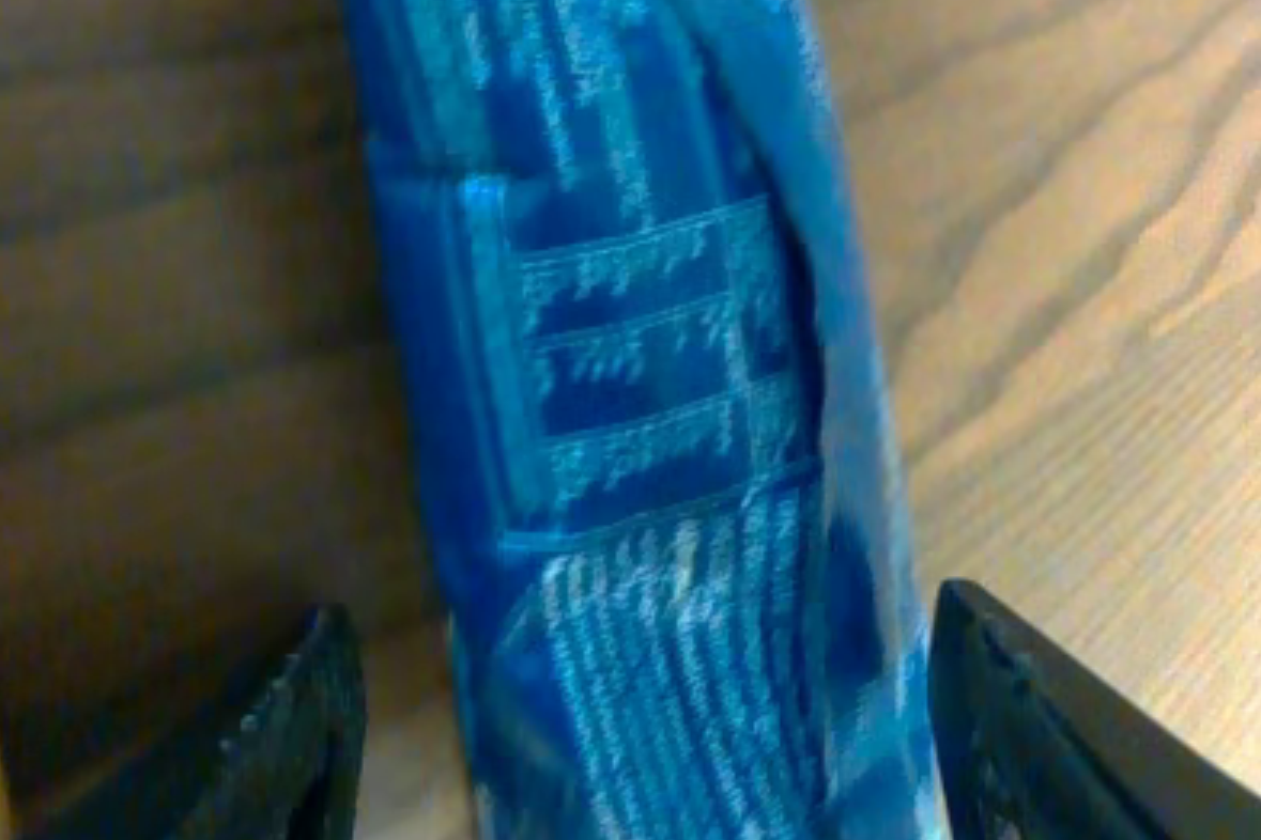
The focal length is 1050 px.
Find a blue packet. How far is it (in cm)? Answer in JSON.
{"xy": [665, 511], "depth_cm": 8.7}
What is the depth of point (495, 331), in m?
0.08
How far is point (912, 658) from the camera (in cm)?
10.7
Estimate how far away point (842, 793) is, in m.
0.10
